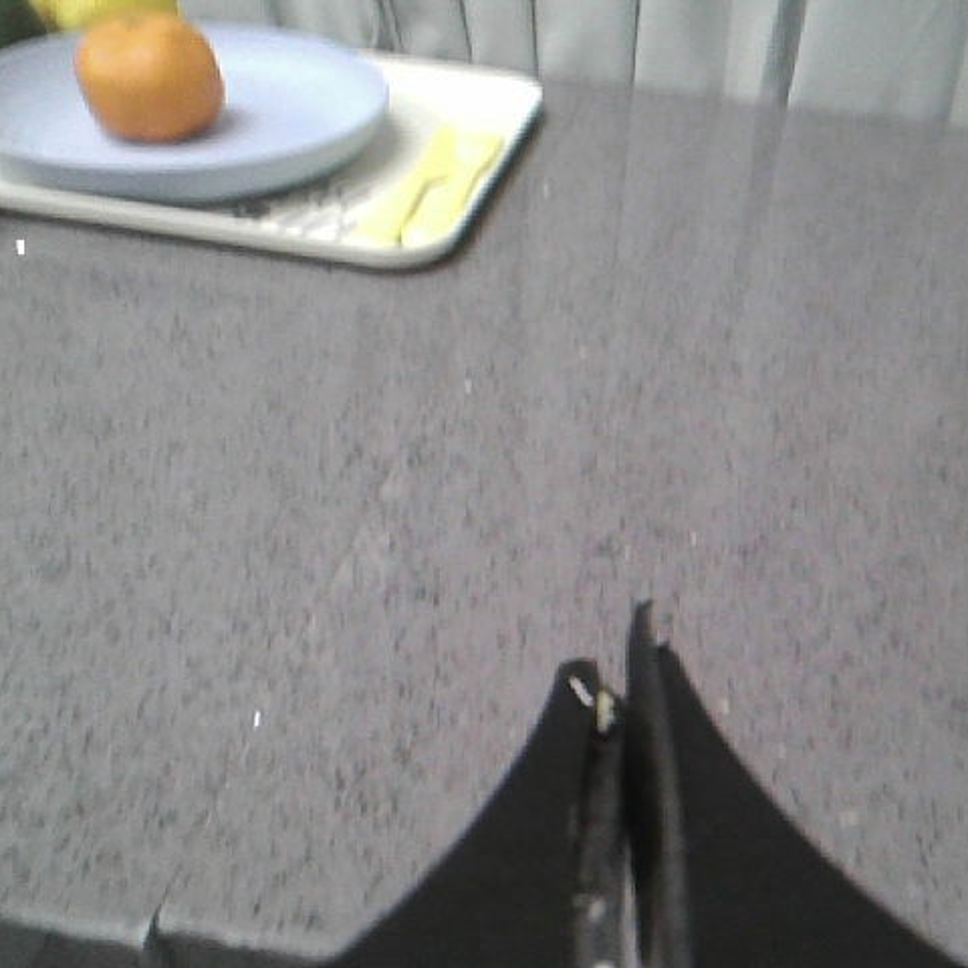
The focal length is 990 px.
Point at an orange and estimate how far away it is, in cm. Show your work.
Location: (150, 75)
Edges: (86, 99), (214, 56)
Size in the image = √((214 − 86)² + (99 − 56)²) = 135 px
Real size ≈ 7.1 cm
Depth = focal length × real size ÷ size in the image = 990 × 7.1 ÷ 135 = 52.1 cm
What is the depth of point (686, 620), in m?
0.316
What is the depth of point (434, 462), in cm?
36.8
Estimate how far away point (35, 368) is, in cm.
39.2
